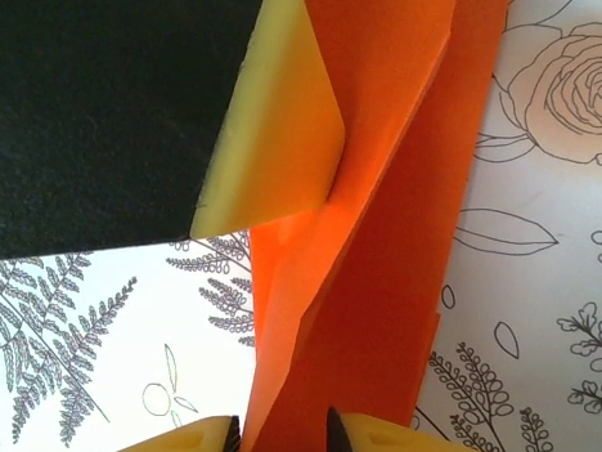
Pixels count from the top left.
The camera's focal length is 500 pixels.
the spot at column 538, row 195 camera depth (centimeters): 9.7
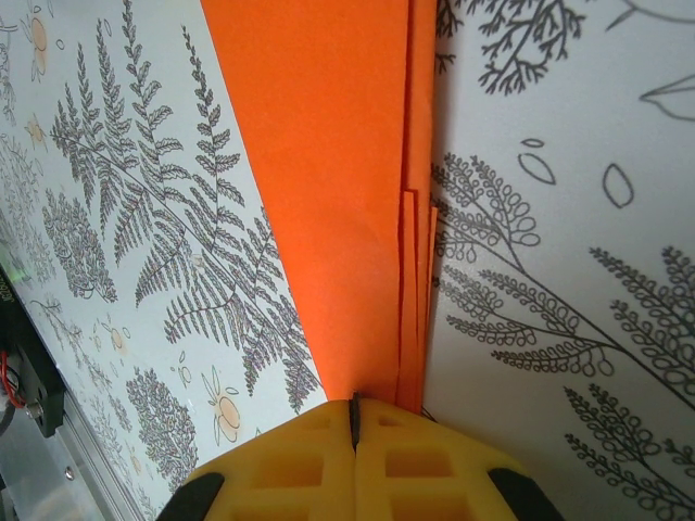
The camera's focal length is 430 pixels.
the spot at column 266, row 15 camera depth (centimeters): 7.8
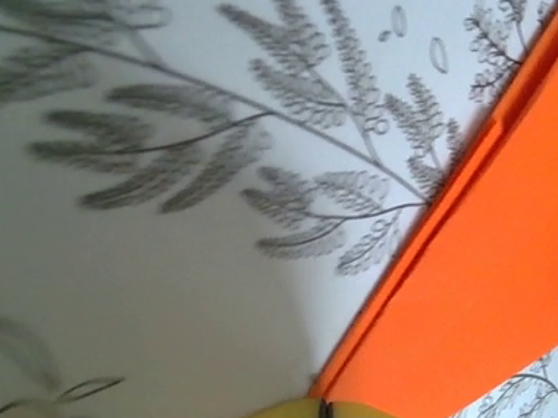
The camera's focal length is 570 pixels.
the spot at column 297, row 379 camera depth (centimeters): 9.0
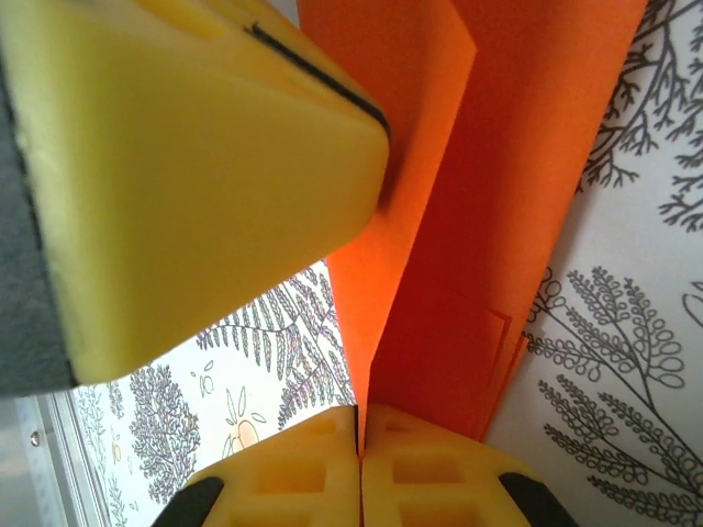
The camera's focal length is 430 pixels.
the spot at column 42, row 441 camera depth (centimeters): 28.6
